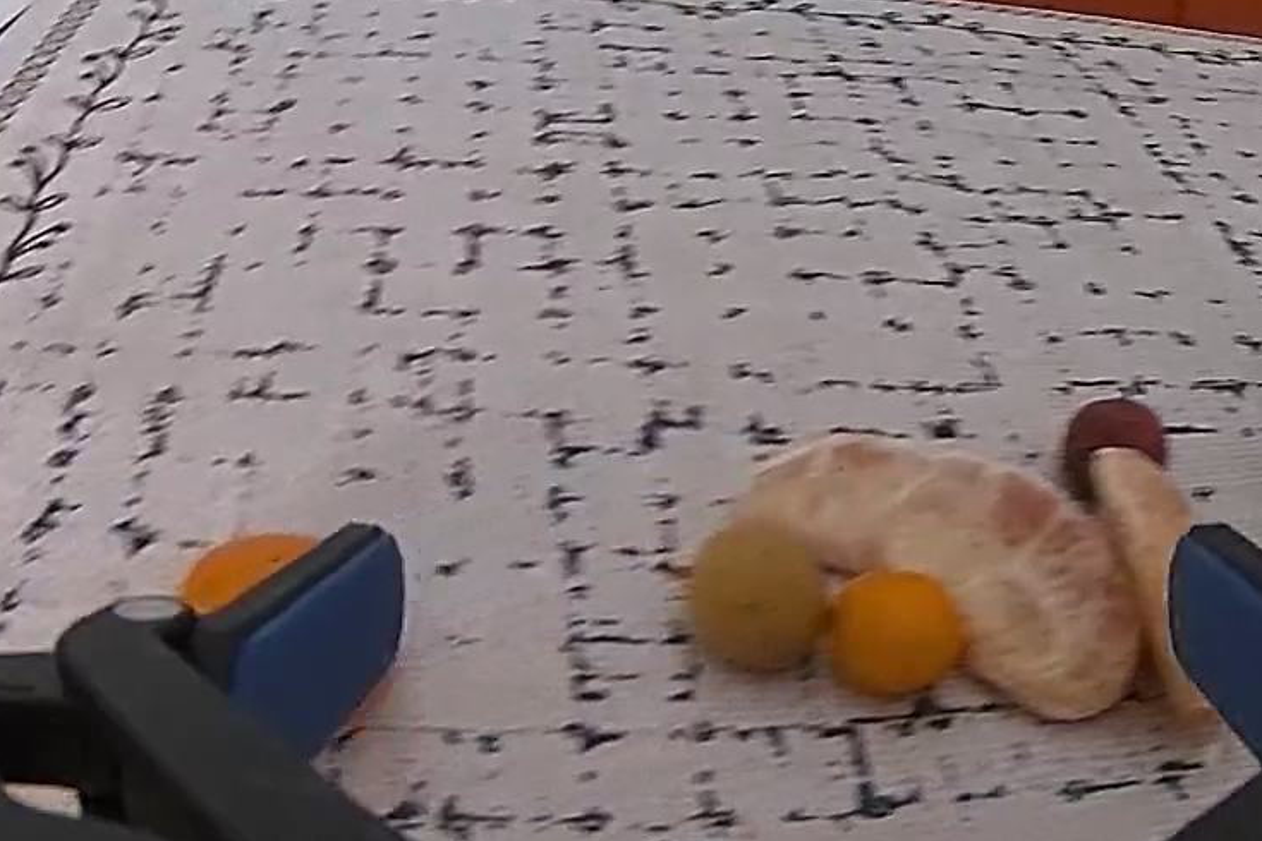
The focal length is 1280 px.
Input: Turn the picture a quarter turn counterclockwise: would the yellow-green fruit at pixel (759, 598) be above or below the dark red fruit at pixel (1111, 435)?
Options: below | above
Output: below
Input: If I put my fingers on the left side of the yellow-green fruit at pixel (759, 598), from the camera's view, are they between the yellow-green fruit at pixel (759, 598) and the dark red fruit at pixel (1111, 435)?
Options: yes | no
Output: no
